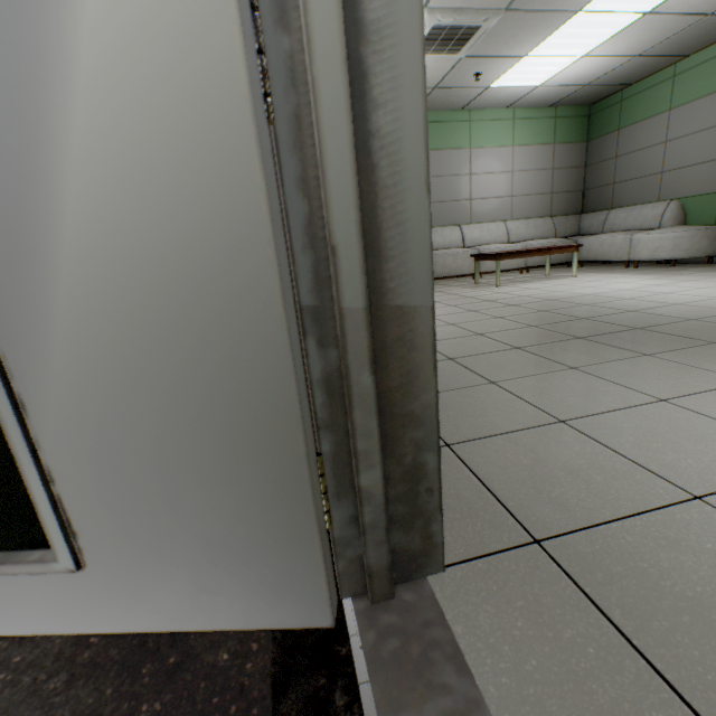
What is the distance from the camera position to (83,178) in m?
0.51

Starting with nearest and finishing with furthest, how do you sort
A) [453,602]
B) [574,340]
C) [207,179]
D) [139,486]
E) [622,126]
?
[207,179]
[139,486]
[453,602]
[574,340]
[622,126]

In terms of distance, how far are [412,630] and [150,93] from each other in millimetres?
1009

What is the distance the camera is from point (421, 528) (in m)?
0.80

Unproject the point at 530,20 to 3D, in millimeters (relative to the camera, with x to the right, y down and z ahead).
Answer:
(2146, -4188, 4445)

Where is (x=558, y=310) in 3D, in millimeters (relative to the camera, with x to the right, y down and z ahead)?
(1999, -473, 3564)

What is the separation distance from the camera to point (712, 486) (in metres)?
1.03

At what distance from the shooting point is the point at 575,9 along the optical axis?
14.1 ft

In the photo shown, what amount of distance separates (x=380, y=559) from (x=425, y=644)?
165mm

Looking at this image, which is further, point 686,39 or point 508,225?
point 508,225

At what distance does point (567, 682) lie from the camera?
611mm

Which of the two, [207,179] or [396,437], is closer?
[207,179]

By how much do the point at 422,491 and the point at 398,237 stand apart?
0.52m

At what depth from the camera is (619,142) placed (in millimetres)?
7242

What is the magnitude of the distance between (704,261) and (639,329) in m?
5.35

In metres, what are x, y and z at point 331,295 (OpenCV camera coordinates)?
(-0.05, -0.11, 0.62)

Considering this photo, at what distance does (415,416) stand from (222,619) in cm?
58

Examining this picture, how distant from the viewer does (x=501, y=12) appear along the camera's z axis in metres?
4.20

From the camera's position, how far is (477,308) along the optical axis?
4129mm

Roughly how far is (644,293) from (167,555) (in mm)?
4960

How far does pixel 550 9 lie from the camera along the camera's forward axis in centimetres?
427

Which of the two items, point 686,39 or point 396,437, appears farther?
point 686,39

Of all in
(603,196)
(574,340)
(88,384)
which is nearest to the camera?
(88,384)
